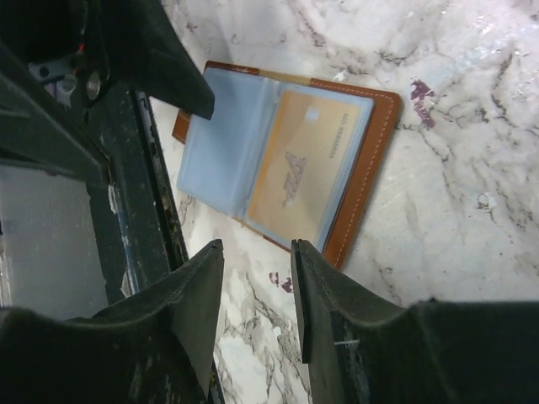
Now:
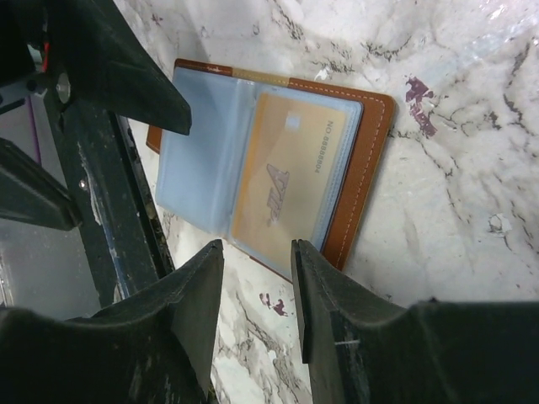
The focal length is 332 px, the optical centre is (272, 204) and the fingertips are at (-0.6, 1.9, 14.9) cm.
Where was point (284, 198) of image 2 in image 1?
[300, 181]
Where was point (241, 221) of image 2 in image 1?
[258, 203]
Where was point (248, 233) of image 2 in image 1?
[264, 214]
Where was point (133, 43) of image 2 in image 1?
[173, 37]
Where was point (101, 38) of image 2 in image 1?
[146, 30]
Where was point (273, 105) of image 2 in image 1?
[295, 101]
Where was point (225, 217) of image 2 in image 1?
[242, 201]
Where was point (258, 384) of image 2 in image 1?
[261, 361]
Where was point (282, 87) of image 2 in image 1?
[304, 86]
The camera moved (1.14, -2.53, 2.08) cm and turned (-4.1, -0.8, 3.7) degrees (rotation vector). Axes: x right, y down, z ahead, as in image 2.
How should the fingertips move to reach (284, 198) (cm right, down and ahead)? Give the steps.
Match in image 1: (300, 181)
Lens distortion: small
Without the rotation = (300, 181) rotated by (4.1, 0.8, -3.7) degrees = (303, 155)
Parallax in y = 155 - 198 = -43 px
Pixels from centre = 155 - 204 = -49 px
Depth = (focal length · move down - pixels from centre · move ahead) / parallax = (332 · (-2.53) - (-49) · 2.08) / (-43) = (-839.96 - (-101.92)) / (-43) = -738.04 / (-43) = 17.2 cm
Right of the camera = (x - centre x) · depth / focal length = (284 - 272) · 17.2 / 332 = 0.6 cm
Down from the camera = (y - centre y) · depth / focal length = (198 - 204) · 17.2 / 332 = -0.3 cm
From the fingertips = (right, down, depth) - fingertips = (0.6, -0.3, 17.2) - (-0.6, 1.9, 14.9) = (1.2, -2.2, 2.3) cm
Between the fingers? no
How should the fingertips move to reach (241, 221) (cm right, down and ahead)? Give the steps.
Match in image 1: (258, 203)
Lens distortion: small
Without the rotation = (258, 203) rotated by (4.1, 0.8, -3.7) degrees = (262, 180)
Parallax in y = 180 - 221 = -41 px
Pixels from centre = 180 - 204 = -24 px
Depth = (focal length · move down - pixels from centre · move ahead) / parallax = (332 · (-2.53) - (-24) · 2.08) / (-41) = (-839.96 - (-49.92)) / (-41) = -790.04 / (-41) = 19.3 cm
Right of the camera = (x - centre x) · depth / focal length = (241 - 272) · 19.3 / 332 = -1.8 cm
Down from the camera = (y - centre y) · depth / focal length = (221 - 204) · 19.3 / 332 = 1.0 cm
From the fingertips = (right, down, depth) - fingertips = (-1.8, 1.0, 19.3) - (-0.6, 1.9, 14.9) = (-1.2, -0.9, 4.4) cm
Between the fingers? no
